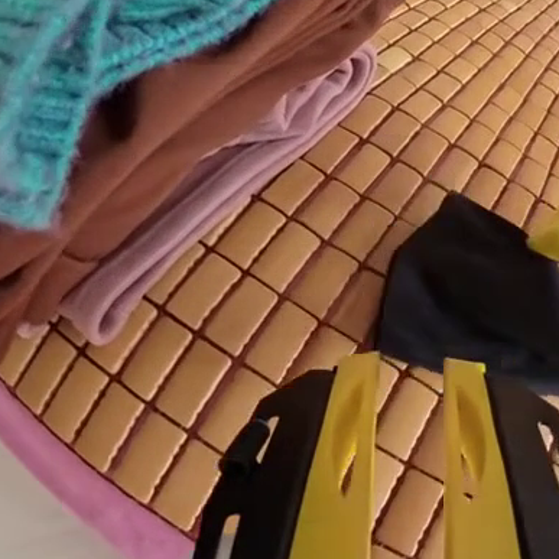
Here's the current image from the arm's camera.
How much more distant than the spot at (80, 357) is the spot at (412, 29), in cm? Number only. 12.8
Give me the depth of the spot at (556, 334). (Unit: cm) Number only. 18.7
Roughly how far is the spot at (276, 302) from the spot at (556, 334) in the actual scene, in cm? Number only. 15.5
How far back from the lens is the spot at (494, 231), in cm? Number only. 22.1
